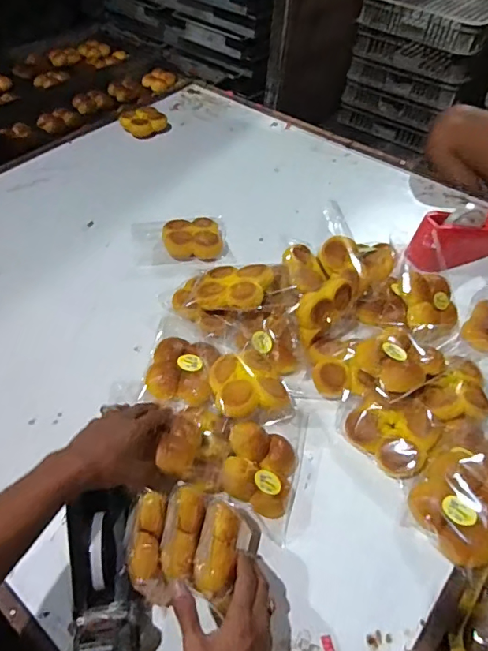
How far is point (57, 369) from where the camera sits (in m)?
0.766

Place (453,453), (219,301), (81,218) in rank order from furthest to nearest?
(81,218) > (219,301) > (453,453)

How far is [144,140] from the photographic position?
4.067 feet

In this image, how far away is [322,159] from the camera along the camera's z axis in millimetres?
1214

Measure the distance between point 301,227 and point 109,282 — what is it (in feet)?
1.379

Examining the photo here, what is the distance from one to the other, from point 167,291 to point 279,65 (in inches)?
39.59

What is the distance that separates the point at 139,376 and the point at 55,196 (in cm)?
53.3

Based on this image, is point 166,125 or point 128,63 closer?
point 166,125

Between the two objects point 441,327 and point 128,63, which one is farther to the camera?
point 128,63

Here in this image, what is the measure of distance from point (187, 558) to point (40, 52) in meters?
1.904

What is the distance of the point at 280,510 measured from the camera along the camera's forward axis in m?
0.645

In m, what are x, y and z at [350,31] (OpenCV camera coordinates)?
(0.347, -0.977, 1.611)

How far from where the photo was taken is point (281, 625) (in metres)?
0.587

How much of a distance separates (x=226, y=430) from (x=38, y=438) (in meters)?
0.288

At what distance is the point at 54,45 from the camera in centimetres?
176.8

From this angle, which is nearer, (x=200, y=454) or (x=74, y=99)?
(x=200, y=454)

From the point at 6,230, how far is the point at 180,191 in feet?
1.299

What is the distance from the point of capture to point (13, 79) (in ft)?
5.369

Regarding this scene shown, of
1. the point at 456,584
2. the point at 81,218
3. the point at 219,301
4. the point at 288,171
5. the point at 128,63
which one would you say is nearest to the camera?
the point at 456,584

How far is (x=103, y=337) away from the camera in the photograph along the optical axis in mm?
816

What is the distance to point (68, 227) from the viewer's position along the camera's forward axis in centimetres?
98.5

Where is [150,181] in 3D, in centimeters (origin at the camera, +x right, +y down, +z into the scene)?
(-22.9, -34.8, 113.0)

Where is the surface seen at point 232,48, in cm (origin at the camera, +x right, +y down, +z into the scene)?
(-4.5, -93.3, 160.1)
